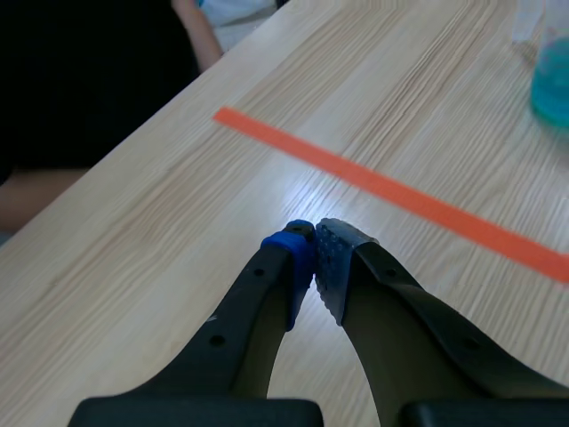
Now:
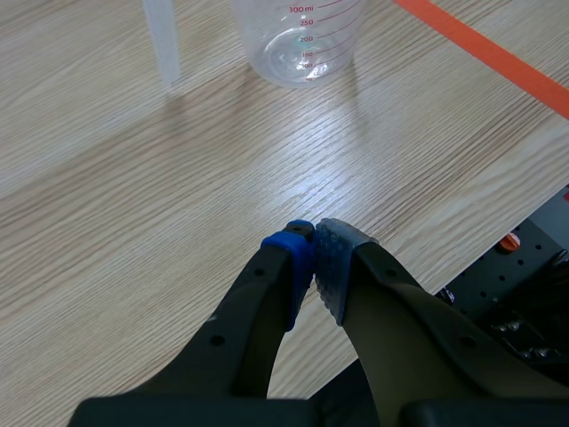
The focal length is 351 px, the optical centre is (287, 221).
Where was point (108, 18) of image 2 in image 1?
out of view
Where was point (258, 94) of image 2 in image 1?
out of view
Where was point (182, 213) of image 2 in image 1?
out of view
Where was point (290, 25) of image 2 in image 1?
out of view
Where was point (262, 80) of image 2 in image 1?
out of view
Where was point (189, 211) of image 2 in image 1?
out of view
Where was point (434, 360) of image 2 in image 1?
on the gripper
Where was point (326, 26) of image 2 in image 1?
out of view
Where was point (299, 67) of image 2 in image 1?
out of view
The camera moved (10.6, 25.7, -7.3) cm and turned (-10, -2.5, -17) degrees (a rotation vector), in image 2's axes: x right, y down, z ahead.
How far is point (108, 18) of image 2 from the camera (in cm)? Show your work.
Match in image 1: out of view, so can't triangulate
Estimated depth ≈ 28.7 cm
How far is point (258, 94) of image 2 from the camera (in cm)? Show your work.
Match in image 1: out of view, so can't triangulate
Estimated depth ≈ 23.8 cm
